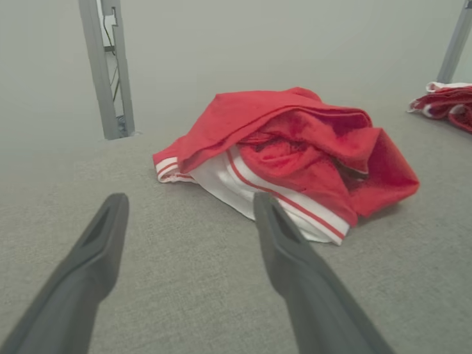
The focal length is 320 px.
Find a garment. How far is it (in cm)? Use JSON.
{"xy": [292, 148], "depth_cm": 24.5}
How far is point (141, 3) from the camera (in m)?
0.595
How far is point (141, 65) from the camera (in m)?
0.655
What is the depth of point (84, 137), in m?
0.680
